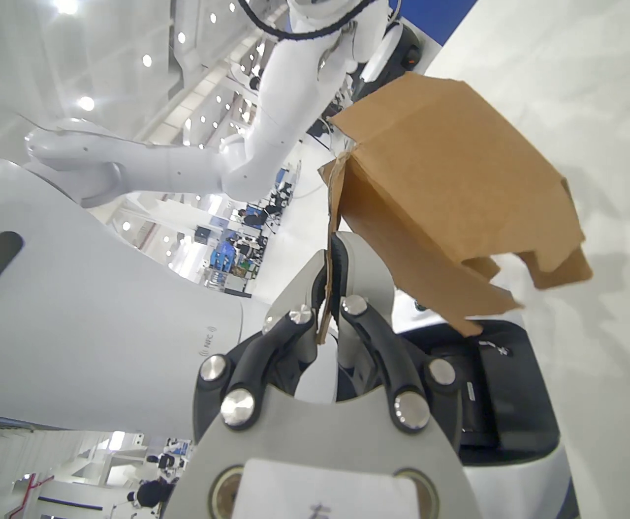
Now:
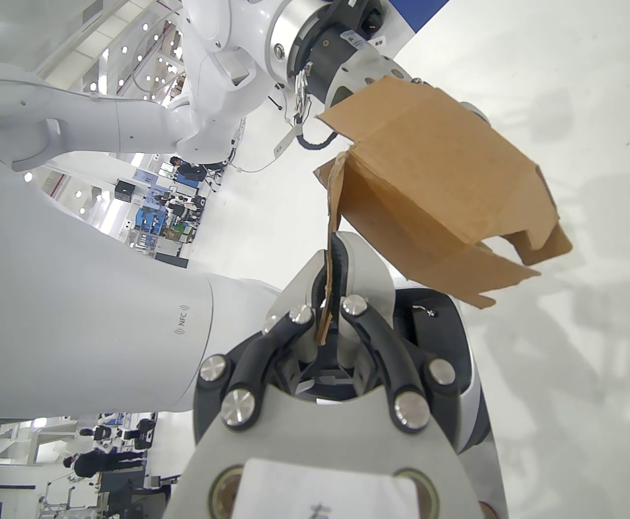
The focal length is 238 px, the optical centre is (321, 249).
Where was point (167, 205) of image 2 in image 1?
[235, 245]
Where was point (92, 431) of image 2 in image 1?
[158, 459]
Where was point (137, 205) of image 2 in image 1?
[212, 246]
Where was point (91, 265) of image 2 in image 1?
[133, 285]
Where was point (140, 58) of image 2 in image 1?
[215, 124]
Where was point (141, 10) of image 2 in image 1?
[214, 85]
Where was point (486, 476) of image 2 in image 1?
out of view
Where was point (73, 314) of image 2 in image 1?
[110, 328]
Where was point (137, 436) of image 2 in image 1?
hidden
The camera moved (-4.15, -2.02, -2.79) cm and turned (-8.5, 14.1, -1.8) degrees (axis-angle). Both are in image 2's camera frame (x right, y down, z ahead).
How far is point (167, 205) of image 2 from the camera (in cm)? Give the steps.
Match in image 1: (235, 245)
Lens distortion: too large to triangulate
Depth ≈ 453.6 cm
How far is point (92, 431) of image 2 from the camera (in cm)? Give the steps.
Match in image 1: (158, 459)
Lens distortion: too large to triangulate
Depth ≈ 321.8 cm
